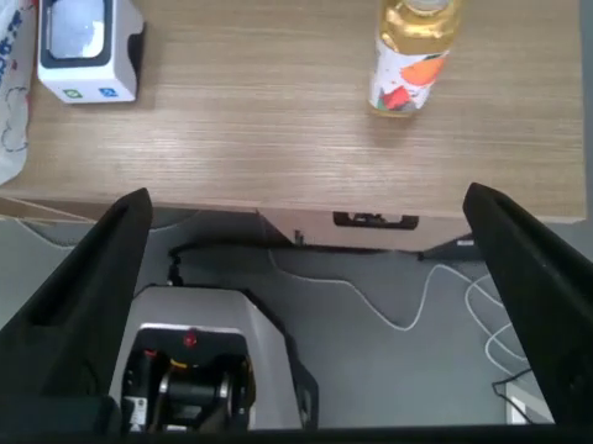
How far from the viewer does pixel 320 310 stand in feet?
3.692

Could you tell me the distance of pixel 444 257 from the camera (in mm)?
1127

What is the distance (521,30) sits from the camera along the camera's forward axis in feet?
1.456

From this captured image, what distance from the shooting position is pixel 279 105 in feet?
1.484

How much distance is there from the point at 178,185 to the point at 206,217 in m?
0.775

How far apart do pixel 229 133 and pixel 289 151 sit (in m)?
0.072

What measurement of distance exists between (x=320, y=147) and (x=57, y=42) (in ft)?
1.020

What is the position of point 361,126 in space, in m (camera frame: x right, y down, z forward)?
(0.070, -0.103, 0.440)

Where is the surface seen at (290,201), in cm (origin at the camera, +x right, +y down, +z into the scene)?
(-0.6, -2.1, 43.2)

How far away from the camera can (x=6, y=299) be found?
1192 millimetres

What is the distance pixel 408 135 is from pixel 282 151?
134 mm

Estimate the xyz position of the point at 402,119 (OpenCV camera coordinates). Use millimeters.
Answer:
(113, -110, 438)

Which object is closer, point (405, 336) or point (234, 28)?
point (234, 28)

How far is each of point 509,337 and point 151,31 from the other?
1.080 metres

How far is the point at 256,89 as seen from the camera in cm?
45.9

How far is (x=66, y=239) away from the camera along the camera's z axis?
3.977 feet

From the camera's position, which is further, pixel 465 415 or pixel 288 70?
pixel 465 415

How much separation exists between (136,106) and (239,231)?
739 millimetres

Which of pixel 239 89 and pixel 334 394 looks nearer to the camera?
pixel 239 89

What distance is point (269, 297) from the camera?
1.147 metres

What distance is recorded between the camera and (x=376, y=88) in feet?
1.279
